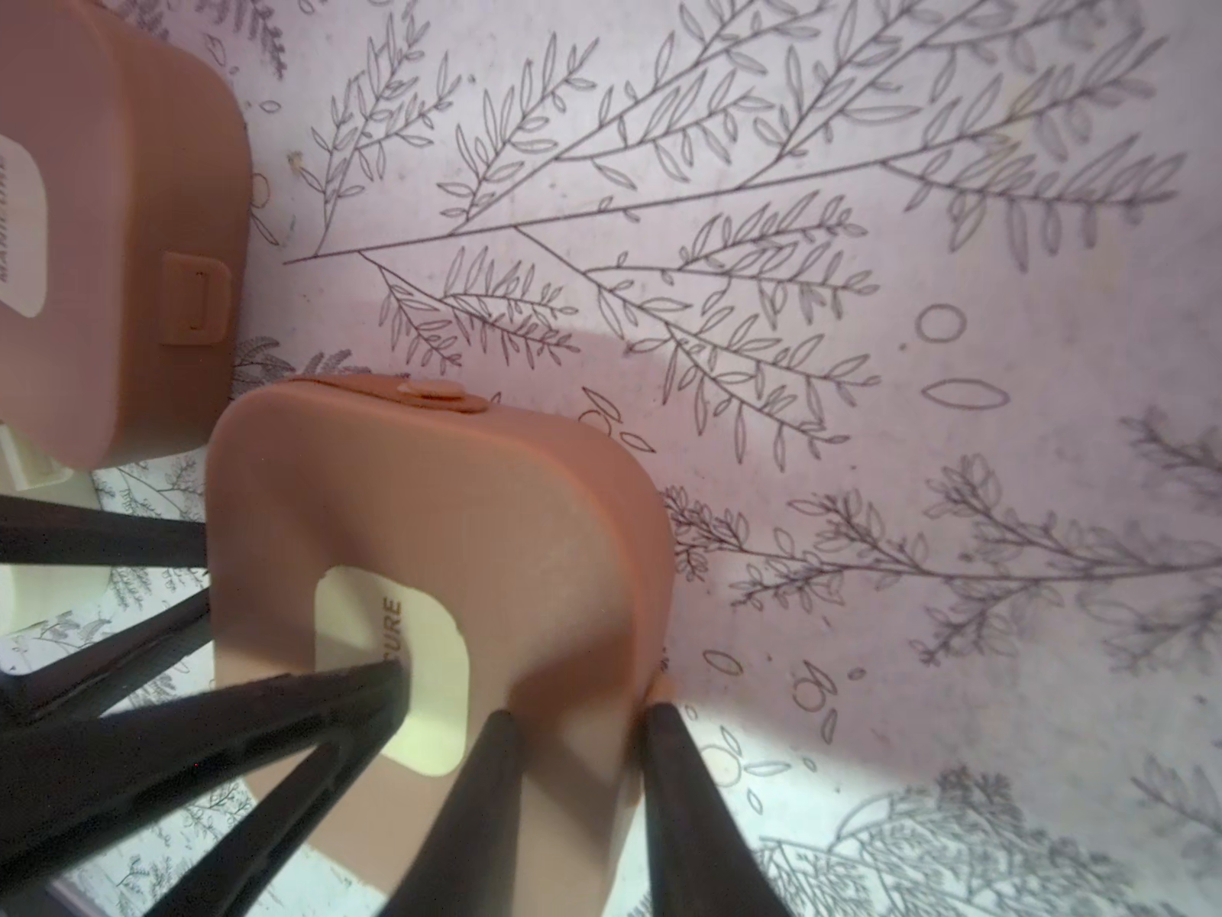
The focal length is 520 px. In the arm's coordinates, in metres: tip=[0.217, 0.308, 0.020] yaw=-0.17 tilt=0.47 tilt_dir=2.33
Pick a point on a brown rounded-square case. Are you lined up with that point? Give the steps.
Brown rounded-square case: at (69, 237)
Where the gripper would land: (583, 745)
Error right in the image: about -0.131 m
Error up in the image: about 0.090 m
Image right, in the arm's axes = (cos(yaw), sin(yaw)) = (cos(-0.17), sin(-0.17)) = (0.986, -0.169)
Image up, in the arm's axes = (-sin(yaw), cos(yaw)) = (0.169, 0.986)
Move = error right * image right + error up * image up = -0.131 * (0.986, -0.169) + 0.090 * (0.169, 0.986) = (-0.114, 0.111) m
New position = tip + move = (0.217, 0.308) + (-0.114, 0.111) = (0.103, 0.419) m
Distance to move = sqrt((-0.114)^2 + 0.111^2) = 0.159 m
Lined up (within 0.02 m)? 0.159 >= 0.02, so no
